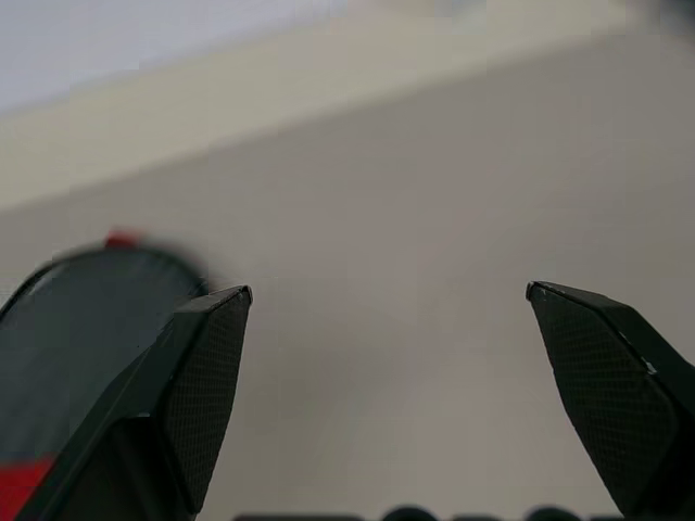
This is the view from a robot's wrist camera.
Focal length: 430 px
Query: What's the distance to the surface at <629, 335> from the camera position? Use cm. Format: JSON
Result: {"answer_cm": 7.2}
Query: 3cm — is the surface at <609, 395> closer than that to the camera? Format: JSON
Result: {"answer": false}
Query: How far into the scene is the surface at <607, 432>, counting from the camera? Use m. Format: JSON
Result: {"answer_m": 0.074}
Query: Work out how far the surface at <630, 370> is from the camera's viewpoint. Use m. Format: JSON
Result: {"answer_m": 0.068}
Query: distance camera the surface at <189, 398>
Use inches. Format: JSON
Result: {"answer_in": 2.7}
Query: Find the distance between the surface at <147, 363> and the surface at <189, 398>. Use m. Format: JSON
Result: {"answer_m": 0.009}
